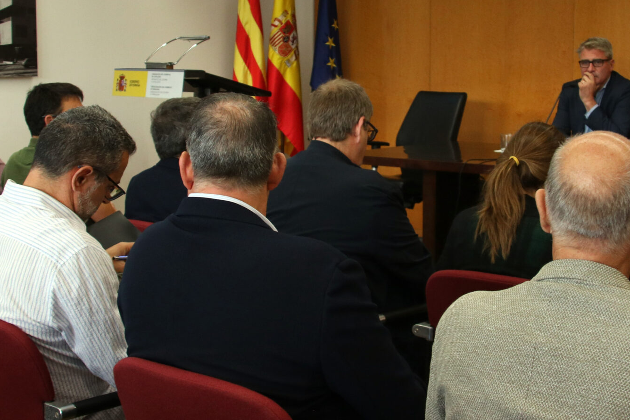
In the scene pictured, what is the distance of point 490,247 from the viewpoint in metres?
2.41

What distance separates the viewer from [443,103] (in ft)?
20.2

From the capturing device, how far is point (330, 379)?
1544 millimetres

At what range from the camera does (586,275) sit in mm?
1267

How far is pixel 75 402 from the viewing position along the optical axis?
6.20ft

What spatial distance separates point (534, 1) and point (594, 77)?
1217mm

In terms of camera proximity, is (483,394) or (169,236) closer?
(483,394)

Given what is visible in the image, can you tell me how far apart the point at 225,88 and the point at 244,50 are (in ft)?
9.76

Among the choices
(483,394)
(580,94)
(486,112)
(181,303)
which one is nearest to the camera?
(483,394)

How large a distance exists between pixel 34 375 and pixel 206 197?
0.52 meters

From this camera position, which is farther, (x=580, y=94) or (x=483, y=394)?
(x=580, y=94)

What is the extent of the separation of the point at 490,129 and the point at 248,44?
6.47 feet

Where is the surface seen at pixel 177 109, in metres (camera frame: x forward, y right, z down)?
(3.33, -0.50, -0.37)

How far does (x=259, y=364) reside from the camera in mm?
1544

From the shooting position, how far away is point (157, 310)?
5.39 ft

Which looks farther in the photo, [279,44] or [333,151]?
[279,44]

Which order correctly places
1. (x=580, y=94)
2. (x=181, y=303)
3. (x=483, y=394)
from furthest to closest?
1. (x=580, y=94)
2. (x=181, y=303)
3. (x=483, y=394)

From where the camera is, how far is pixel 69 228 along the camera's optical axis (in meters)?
2.07

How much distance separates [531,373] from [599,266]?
0.18 metres

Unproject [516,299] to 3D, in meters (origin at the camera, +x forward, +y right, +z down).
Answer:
(1.31, 0.30, 0.13)

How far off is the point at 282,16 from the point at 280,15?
17 mm

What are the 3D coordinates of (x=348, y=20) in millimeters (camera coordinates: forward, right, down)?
(7388, 281, -1572)

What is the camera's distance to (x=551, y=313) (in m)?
1.26
